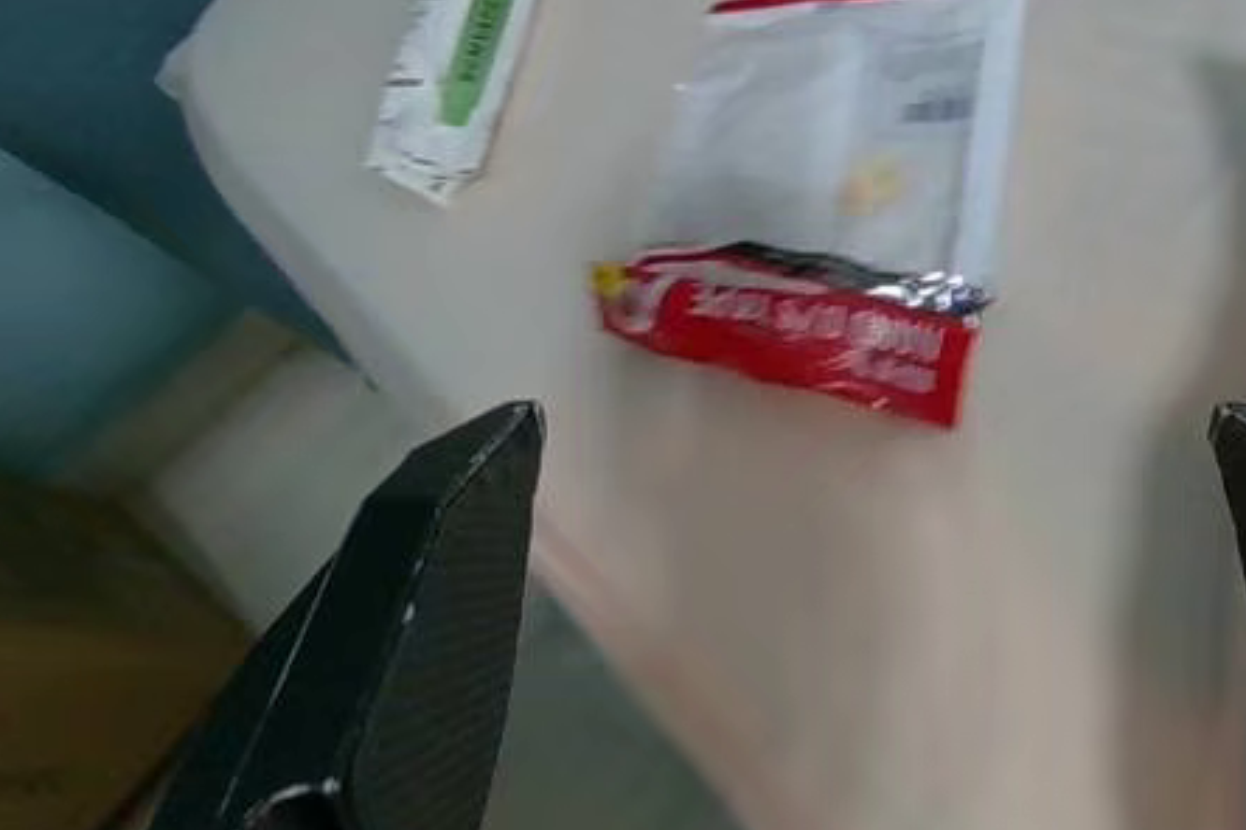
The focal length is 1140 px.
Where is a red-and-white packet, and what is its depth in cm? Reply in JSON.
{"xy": [818, 256], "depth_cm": 37.8}
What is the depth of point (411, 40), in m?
0.45
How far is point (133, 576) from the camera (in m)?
0.82
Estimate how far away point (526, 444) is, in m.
0.11
